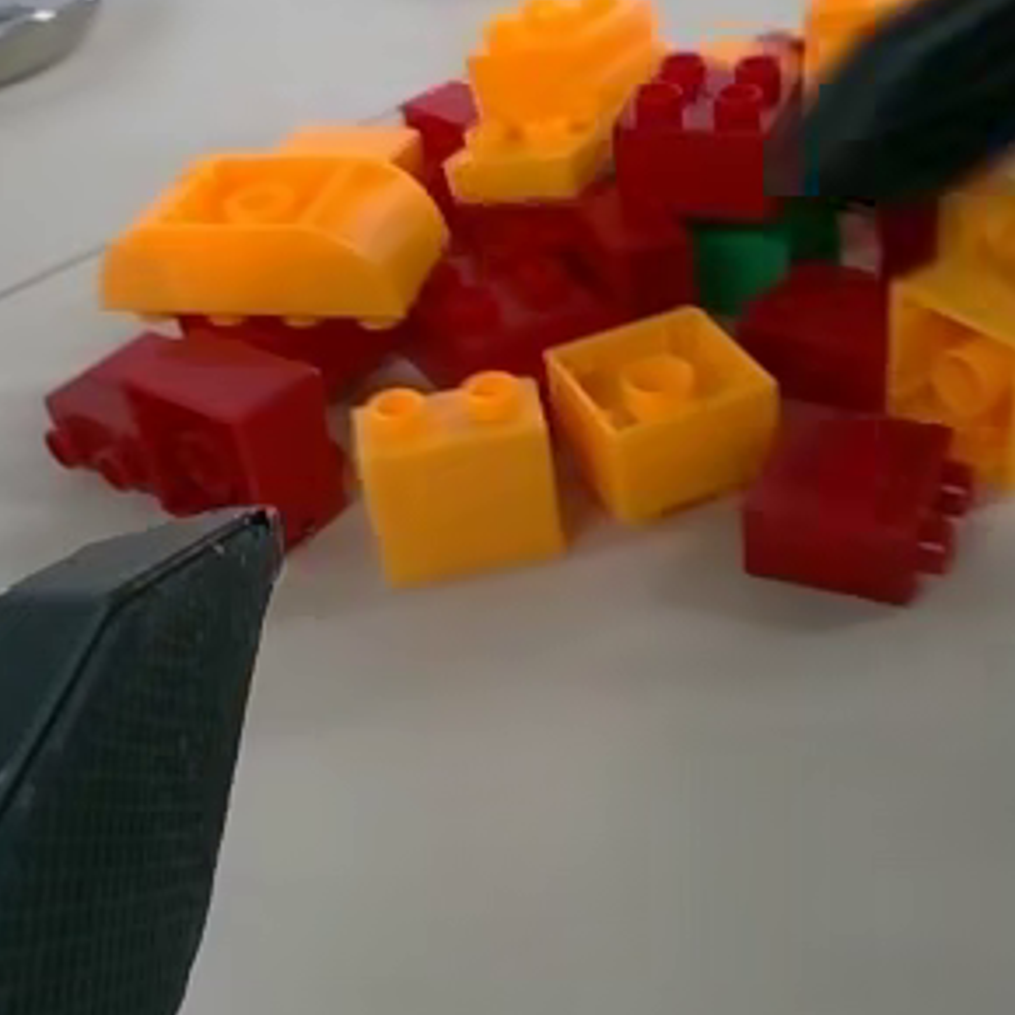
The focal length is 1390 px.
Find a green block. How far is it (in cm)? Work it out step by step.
Location: (740, 264)
Opposite edges: (699, 272), (836, 244)
Apparent size = sqrt((836 - 699)**2 + (272 - 244)**2) = 140 px
Physical size ~ 2.8 cm
Distance from the camera = focal length * physical size / apparent size = 1390 * 2.8 / 140 = 27.8 cm
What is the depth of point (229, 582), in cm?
9.2
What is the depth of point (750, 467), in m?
0.250
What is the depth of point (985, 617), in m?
0.224
